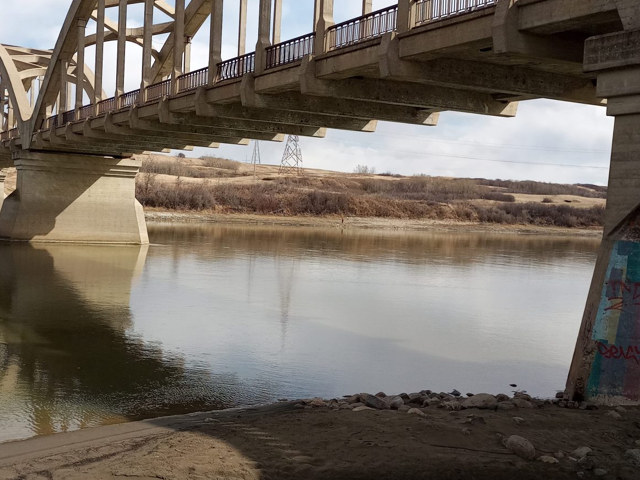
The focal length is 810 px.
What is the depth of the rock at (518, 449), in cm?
883.6
